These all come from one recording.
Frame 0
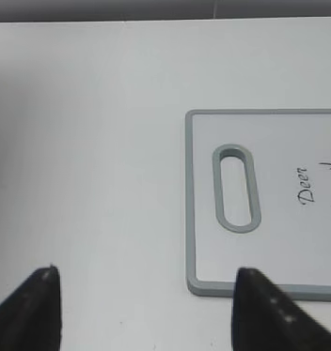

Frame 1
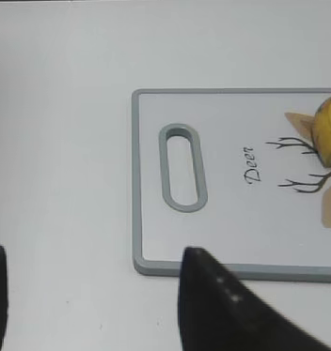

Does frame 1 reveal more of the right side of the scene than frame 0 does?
yes
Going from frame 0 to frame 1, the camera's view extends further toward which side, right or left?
right
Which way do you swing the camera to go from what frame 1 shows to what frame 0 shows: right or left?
left
